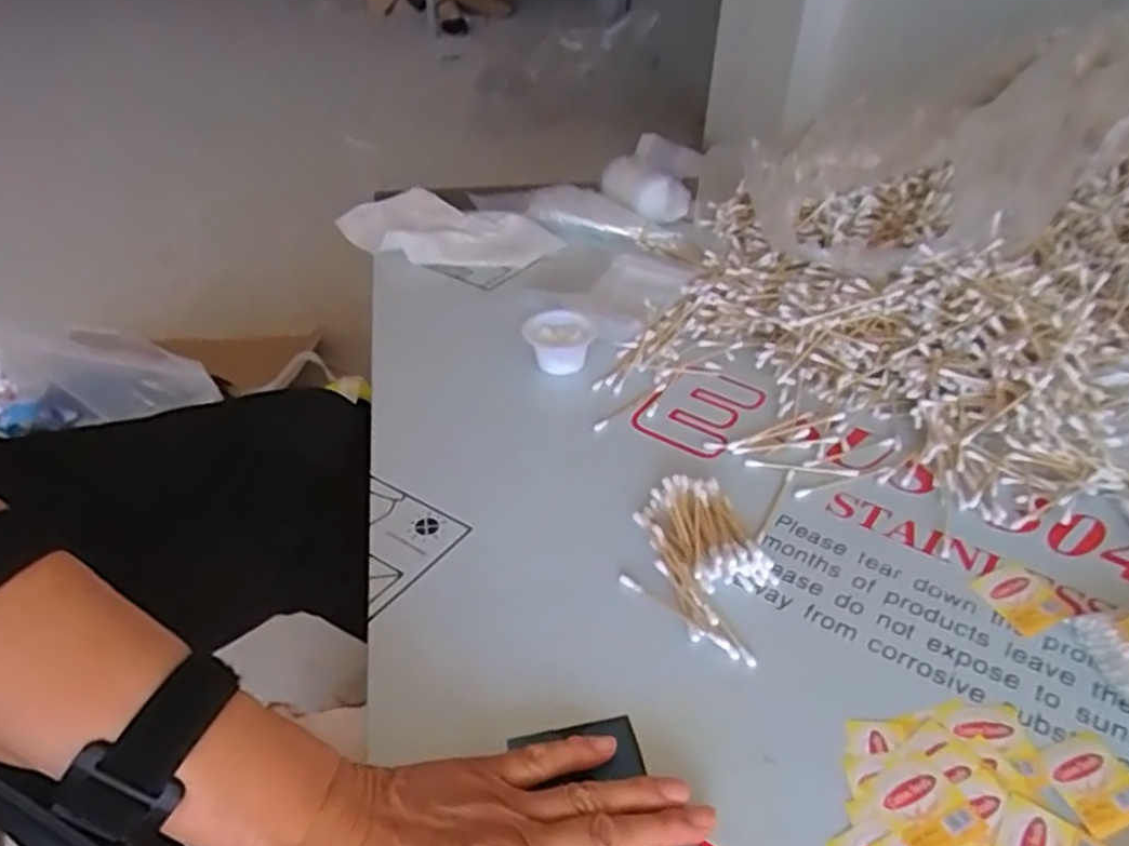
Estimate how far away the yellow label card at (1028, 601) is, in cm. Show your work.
Edge pixels: (995, 568), (1053, 626)
True size ~ 4.6 cm
Size in pixels = sqrt((1053 - 995)**2 + (626 - 568)**2) = 82 px
Focal length ~ 780 px
Distance = focal length * true size / size in pixels = 780 * 4.6 / 82 = 43.8 cm
